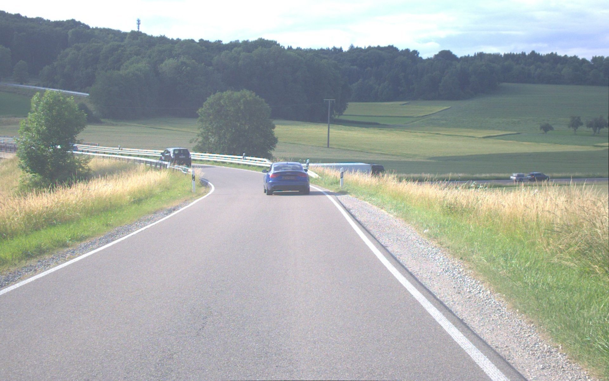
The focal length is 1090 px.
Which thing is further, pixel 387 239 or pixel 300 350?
pixel 387 239

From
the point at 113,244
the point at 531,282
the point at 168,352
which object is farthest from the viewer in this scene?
the point at 113,244

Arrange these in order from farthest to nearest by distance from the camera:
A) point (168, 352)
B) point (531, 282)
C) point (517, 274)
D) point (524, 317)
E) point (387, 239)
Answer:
1. point (387, 239)
2. point (517, 274)
3. point (531, 282)
4. point (524, 317)
5. point (168, 352)

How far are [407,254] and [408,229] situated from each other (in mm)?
6586

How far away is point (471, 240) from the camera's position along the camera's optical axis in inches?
814

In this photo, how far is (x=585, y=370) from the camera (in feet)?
27.7

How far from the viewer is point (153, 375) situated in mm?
8097

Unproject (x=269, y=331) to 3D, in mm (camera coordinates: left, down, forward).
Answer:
(308, 1348, 10207)

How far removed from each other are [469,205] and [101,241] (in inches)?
536

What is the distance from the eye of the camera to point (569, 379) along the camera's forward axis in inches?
318

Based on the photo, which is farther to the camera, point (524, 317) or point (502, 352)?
point (524, 317)

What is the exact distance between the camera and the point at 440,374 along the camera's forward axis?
8.10 meters

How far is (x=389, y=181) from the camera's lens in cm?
4933

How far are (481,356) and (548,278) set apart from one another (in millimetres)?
4930

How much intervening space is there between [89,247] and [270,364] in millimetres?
12567

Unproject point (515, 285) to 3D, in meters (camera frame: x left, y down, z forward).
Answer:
(-2.72, 1.26, 13.84)

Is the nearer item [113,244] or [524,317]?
[524,317]

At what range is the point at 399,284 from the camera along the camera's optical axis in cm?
1417

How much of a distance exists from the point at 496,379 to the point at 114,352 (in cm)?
312

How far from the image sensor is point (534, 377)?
8242 mm

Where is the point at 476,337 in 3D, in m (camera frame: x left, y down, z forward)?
(-1.59, 1.37, 9.94)

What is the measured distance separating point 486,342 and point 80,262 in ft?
30.2

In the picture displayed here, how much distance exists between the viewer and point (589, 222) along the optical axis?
1780 cm
